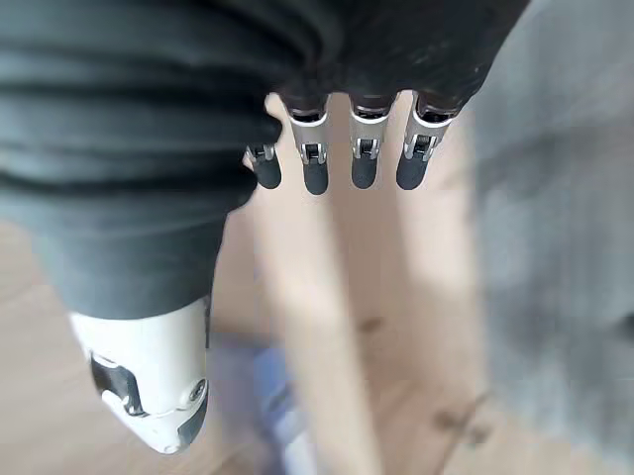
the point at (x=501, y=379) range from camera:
677 mm
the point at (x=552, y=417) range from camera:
634 mm
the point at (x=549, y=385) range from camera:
623 mm
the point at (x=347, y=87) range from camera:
77 mm
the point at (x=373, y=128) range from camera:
148 mm
